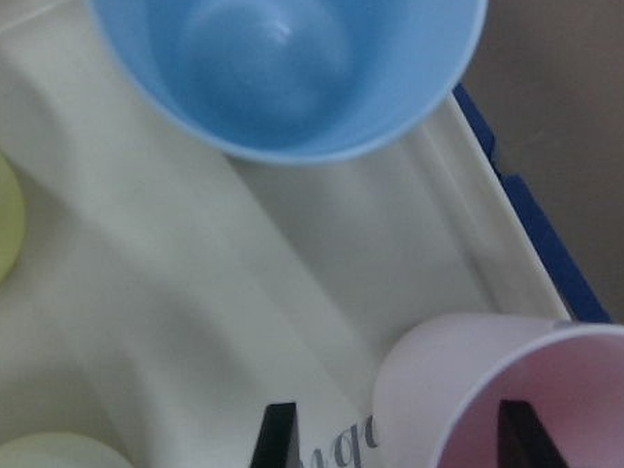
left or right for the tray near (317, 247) left
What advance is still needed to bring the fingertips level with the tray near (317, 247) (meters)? 0.050 m
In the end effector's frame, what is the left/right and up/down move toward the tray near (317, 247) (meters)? left: 0.023 m; up: 0.039 m
